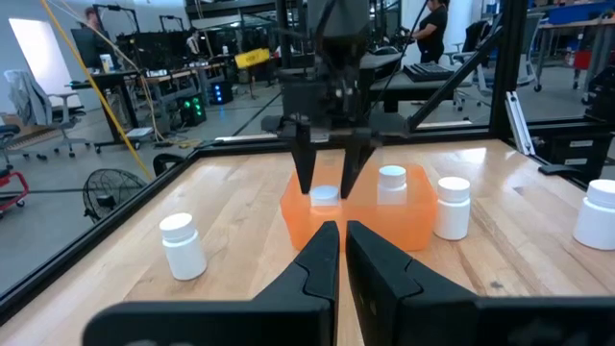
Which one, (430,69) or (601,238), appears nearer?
(601,238)

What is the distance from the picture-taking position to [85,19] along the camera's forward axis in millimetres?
3424

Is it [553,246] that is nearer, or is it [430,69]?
[553,246]

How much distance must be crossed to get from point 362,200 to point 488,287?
0.183m

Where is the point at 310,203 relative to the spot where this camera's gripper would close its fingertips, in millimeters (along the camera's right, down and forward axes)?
(-9, 14, 270)

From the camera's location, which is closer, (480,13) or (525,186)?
(525,186)

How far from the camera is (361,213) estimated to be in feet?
1.150

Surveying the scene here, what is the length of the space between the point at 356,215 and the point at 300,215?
0.213 ft

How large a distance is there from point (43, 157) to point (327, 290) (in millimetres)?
4971

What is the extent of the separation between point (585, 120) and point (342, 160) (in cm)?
56.3

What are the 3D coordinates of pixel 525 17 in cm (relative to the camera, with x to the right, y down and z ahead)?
(42.6, -31.4, 61.1)

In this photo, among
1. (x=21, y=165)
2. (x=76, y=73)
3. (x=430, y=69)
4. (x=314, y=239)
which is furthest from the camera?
(x=76, y=73)

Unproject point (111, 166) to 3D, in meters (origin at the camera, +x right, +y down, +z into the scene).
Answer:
(-2.154, -0.102, 3.357)

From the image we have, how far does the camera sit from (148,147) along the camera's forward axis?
365.6 centimetres

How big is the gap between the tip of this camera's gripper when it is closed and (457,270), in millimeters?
282

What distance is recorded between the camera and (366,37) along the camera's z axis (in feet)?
0.995

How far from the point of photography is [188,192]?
597 mm

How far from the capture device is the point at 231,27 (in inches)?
178.33

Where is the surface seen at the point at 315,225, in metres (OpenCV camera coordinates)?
(0.006, 0.057, 0.363)

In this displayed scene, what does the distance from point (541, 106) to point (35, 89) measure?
549.9 centimetres

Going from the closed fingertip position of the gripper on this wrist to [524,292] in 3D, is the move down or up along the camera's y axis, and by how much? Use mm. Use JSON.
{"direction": "down", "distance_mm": 94}

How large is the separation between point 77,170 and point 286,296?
13.711 feet

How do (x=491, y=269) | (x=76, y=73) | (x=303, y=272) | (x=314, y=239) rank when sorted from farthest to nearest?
(x=76, y=73)
(x=491, y=269)
(x=314, y=239)
(x=303, y=272)

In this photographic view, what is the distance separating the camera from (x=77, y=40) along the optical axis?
3398 millimetres

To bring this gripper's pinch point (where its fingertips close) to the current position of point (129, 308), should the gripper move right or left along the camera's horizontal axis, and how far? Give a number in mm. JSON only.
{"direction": "left", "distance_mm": 31}

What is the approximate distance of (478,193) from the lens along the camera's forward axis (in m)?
0.486

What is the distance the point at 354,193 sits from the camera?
453 millimetres
